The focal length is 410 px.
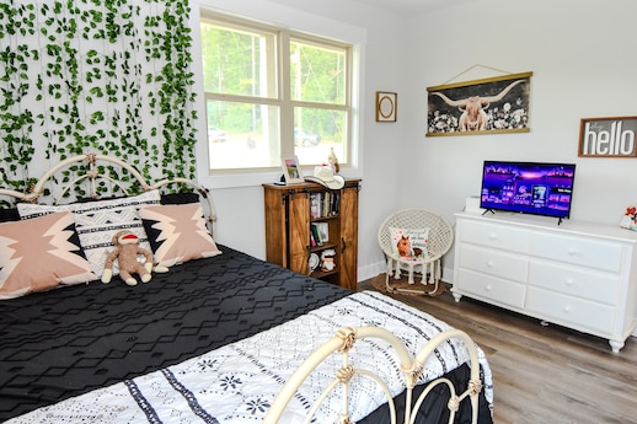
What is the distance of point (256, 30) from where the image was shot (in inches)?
126

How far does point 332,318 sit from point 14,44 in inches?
85.1

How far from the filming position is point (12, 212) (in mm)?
2169

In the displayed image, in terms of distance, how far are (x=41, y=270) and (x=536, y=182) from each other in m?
3.25

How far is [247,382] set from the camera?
45.8 inches

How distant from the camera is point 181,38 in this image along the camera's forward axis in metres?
2.78

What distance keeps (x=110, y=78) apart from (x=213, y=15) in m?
0.87

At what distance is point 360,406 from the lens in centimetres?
114

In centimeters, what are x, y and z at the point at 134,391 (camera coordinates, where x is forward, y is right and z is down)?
(115, -50, 50)

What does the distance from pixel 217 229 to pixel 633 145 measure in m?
3.03

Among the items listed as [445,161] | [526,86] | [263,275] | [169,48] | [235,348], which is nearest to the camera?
[235,348]

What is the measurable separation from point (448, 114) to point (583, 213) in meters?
1.47

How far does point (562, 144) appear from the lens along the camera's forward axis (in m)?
3.13

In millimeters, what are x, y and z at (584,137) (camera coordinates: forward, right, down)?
(2985, 2004, -564)

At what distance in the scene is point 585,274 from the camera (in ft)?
8.95

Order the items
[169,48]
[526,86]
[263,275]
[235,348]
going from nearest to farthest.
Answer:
[235,348]
[263,275]
[169,48]
[526,86]

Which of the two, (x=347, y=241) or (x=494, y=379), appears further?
(x=347, y=241)

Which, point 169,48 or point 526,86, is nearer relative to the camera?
point 169,48

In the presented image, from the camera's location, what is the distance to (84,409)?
1.08 metres

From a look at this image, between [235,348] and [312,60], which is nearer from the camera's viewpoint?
[235,348]

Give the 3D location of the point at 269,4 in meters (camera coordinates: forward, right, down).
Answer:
(3.11, -0.35, -1.54)

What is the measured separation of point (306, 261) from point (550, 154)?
2.14 m

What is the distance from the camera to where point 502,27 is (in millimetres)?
3411
